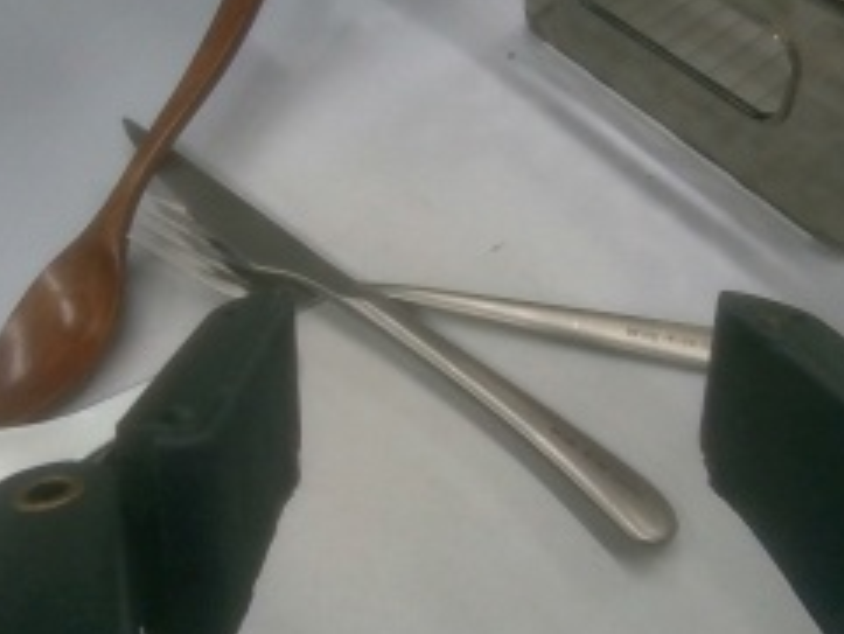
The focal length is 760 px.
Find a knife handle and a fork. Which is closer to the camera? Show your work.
Knife handle: pixel (611, 485), depth ≈ 19.0 cm
Fork: pixel (667, 341), depth ≈ 21.2 cm
Compare the depths: 19.0 < 21.2
Answer: knife handle
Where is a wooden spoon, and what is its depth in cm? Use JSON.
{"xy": [54, 334], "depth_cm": 23.2}
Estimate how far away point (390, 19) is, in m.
0.307
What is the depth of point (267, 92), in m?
0.297
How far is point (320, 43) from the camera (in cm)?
30.6
